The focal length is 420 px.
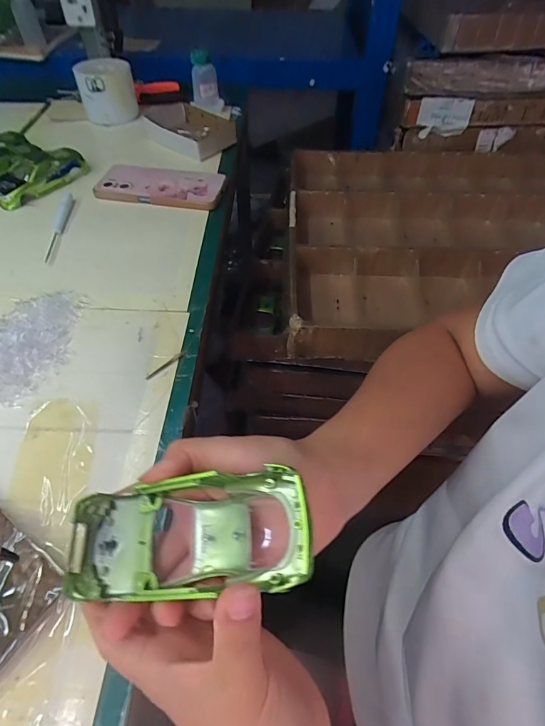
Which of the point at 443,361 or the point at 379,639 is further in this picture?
the point at 379,639

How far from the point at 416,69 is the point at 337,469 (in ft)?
2.30

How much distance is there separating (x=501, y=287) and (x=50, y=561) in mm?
371

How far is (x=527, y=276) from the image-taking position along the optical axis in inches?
12.07

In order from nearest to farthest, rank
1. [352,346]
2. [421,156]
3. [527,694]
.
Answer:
1. [527,694]
2. [352,346]
3. [421,156]

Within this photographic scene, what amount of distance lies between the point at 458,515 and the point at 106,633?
0.27 meters

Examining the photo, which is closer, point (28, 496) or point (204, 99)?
point (28, 496)

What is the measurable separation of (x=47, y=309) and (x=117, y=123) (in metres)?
0.41

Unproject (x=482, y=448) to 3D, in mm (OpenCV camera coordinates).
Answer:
(165, 67, 329)

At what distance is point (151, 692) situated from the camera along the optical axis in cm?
19.0

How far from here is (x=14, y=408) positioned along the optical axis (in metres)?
0.34

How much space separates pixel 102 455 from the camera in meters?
0.31

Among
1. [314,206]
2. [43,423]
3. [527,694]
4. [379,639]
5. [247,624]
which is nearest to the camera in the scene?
[247,624]

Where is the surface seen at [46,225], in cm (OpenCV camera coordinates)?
(-26.1, -15.8, 48.2)

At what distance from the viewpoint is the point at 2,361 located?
355 millimetres

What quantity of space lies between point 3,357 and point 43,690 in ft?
0.81

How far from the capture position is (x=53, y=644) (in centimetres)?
23.7

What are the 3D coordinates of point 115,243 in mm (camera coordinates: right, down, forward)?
(-177, -134, 471)

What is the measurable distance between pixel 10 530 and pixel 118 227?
346mm

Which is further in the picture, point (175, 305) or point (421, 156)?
point (421, 156)

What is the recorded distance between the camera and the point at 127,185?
532 millimetres

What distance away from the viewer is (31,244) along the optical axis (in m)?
0.46

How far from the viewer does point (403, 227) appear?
2.216 feet
